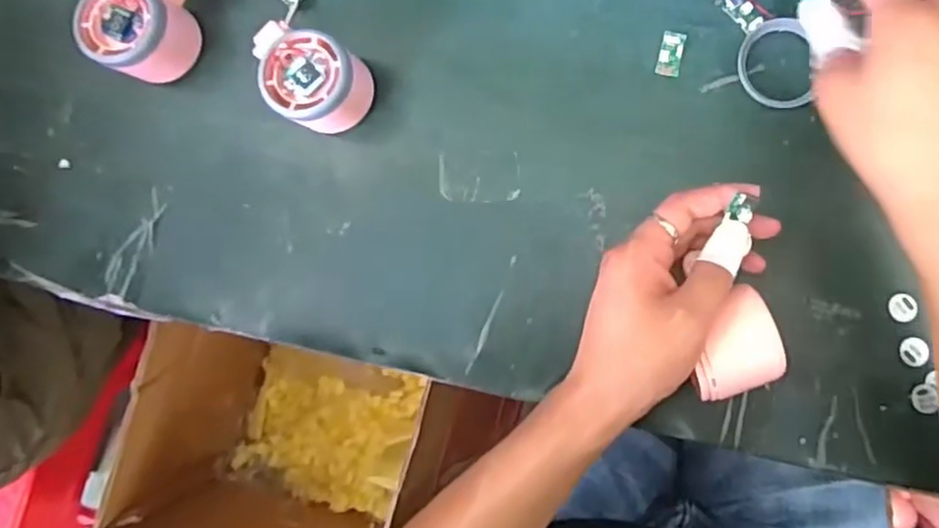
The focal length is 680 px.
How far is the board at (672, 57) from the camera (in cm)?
46.1
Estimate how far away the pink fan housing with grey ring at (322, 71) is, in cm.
45.1
